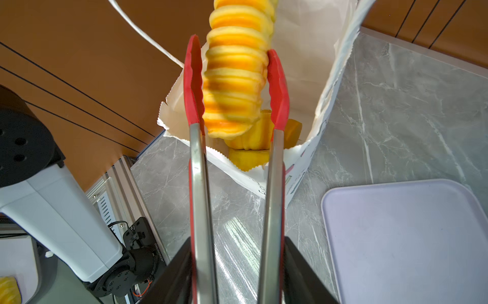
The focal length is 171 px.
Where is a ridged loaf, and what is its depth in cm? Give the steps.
Location: (235, 86)
Opposite edges: (206, 63), (267, 71)
Size in the image = sqrt((267 - 206)**2 + (71 - 63)**2) = 62 px
True size ~ 4.6 cm
Distance = focal length * true size / size in the image = 171 * 4.6 / 62 = 12.7 cm
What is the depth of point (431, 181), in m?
0.293
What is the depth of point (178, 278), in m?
0.066
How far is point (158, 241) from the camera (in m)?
0.412
